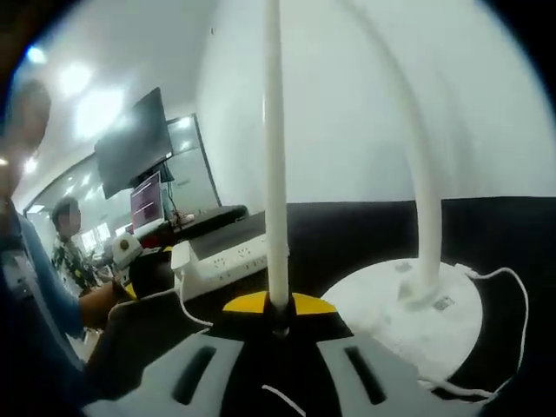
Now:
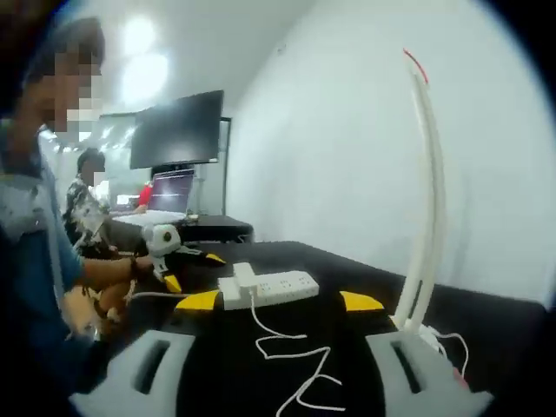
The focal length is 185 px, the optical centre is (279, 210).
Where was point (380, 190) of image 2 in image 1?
[343, 114]
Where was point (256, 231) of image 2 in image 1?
[250, 209]
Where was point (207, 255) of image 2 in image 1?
[164, 250]
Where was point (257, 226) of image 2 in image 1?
[250, 203]
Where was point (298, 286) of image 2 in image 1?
[261, 249]
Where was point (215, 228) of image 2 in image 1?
[210, 221]
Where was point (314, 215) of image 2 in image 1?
[291, 171]
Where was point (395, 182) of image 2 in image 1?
[356, 98]
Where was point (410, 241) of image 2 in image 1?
[399, 159]
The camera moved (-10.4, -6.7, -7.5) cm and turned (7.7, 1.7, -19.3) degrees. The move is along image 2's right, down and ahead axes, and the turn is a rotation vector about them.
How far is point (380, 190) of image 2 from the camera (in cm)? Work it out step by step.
Match in image 1: (343, 114)
Lens distortion: too large to triangulate
Depth ≈ 55.1 cm
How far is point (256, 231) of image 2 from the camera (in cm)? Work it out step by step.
Match in image 1: (250, 209)
Lens distortion: small
Corrected for the turn = (250, 209) rotated by (-7.7, -1.7, 19.3) degrees = (242, 223)
Shift in x = 242 - 256 = -14 px
Pixels from centre = 242 - 279 = -37 px
Depth = (focal length * move right - pixels from centre * move ahead) / shift = (185 * (-10.4) - (-37) * (-7.5)) / (-14) = (-1924 - 277.5) / (-14) = -2201.5 / (-14) = 157.2 cm
